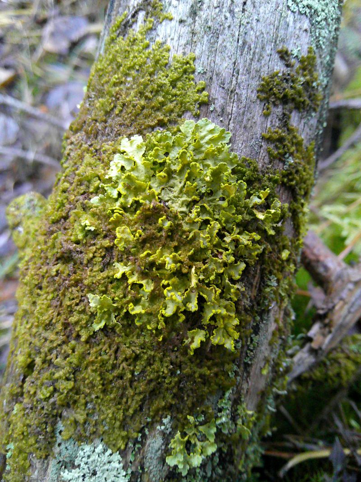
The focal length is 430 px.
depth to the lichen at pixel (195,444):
8.7 centimeters
